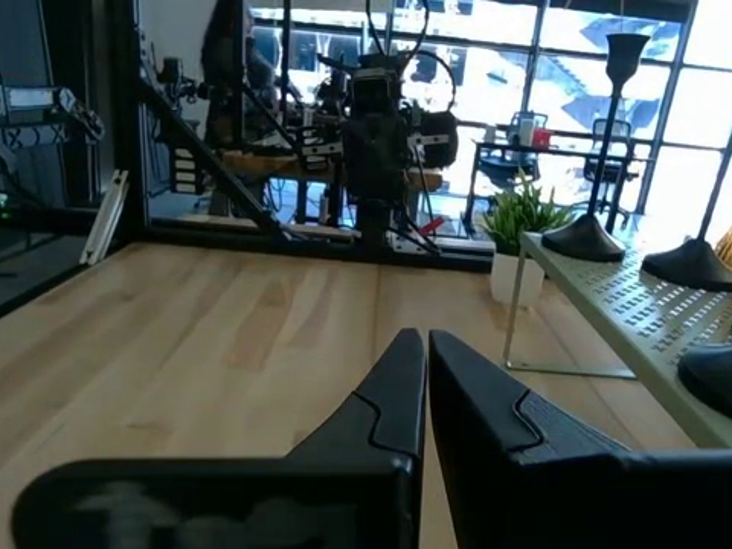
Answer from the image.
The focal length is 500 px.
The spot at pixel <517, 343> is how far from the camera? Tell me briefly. Approximately 0.542 m.
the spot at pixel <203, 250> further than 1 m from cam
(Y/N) N
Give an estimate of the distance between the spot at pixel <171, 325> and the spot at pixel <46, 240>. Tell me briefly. approx 0.366 m
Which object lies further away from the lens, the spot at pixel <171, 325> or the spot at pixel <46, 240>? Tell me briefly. the spot at pixel <46, 240>
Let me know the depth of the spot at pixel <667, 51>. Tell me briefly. Maybe 3.310 m.
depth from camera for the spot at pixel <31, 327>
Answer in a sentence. It's 0.501 m away.
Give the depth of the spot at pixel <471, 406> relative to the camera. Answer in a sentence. It's 0.072 m away.
